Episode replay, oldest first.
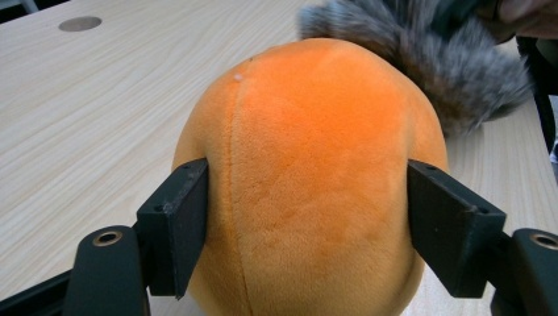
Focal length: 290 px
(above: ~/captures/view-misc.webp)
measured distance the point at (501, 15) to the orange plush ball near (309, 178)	16.8 centimetres.
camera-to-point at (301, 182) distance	7.9 centimetres.
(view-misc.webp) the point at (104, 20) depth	37.4 centimetres.
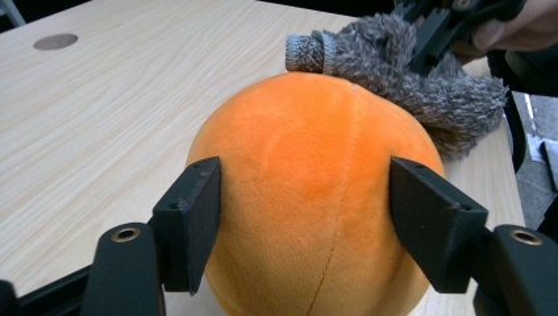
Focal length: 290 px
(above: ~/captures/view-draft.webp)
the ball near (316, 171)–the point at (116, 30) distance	42.4 centimetres.
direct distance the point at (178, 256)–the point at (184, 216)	1.0 centimetres.
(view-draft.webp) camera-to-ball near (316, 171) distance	8.7 centimetres.
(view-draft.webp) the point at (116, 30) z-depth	39.0 centimetres.
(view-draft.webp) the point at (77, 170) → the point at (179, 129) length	8.3 centimetres.
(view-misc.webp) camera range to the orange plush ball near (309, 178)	7.9 centimetres.
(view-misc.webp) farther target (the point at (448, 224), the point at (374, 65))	The point at (374, 65).
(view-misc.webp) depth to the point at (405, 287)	8.6 centimetres.
